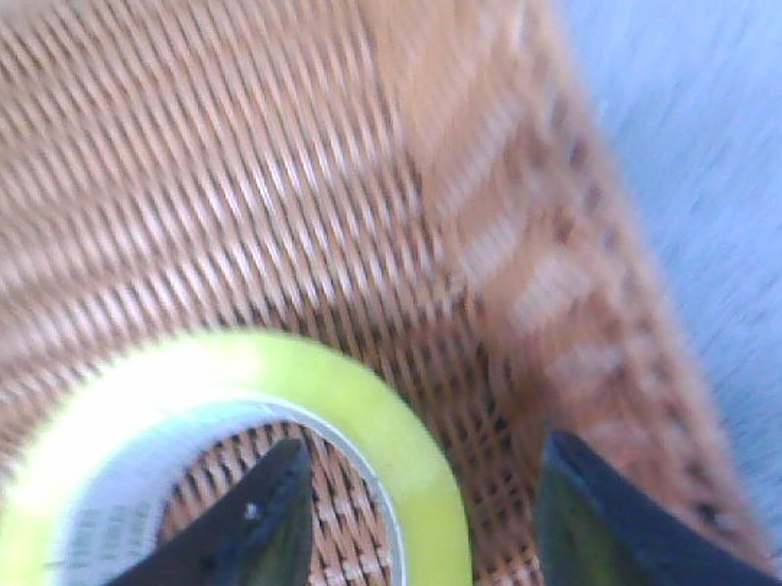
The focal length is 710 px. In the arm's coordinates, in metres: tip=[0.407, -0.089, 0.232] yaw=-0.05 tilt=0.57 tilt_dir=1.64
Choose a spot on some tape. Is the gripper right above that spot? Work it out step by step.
Tape: pixel (78, 520)
Spot straight below the gripper: (424, 505)
Gap right in the image ≈ -0.082 m
Gap up in the image ≈ -0.006 m
Image right, in the arm's axes = (cos(yaw), sin(yaw)) = (cos(-0.05), sin(-0.05)) = (0.999, -0.050)
Image up, in the arm's axes = (-sin(yaw), cos(yaw)) = (0.050, 0.999)
Move = gap right × image right + gap up × image up = -0.082 × (0.999, -0.050) + (-0.006) × (0.050, 0.999) = (-0.082, -0.002) m
Goal = tip + move = (0.407, -0.089) + (-0.082, -0.002) = (0.325, -0.091) m
Length of the move = √((-0.082)² + (-0.002)²) = 0.082 m
Lined up (within 0.02 m)? 0.082 ≥ 0.02, so no
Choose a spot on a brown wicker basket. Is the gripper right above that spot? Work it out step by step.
Brown wicker basket: pixel (377, 180)
Spot straight below the gripper: (424, 505)
Gap right in the image ≈ -0.020 m
Gap up in the image ≈ 0.099 m
Image right, in the arm's axes = (cos(yaw), sin(yaw)) = (cos(-0.05), sin(-0.05)) = (0.999, -0.050)
Image up, in the arm's axes = (-sin(yaw), cos(yaw)) = (0.050, 0.999)
Move = gap right × image right + gap up × image up = -0.020 × (0.999, -0.050) + 0.099 × (0.050, 0.999) = (-0.015, 0.100) m
Goal = tip + move = (0.407, -0.089) + (-0.015, 0.100) = (0.392, 0.011) m
Length of the move = √((-0.015)² + 0.100²) = 0.101 m
Lined up (within 0.02 m)? 0.101 ≥ 0.02, so no
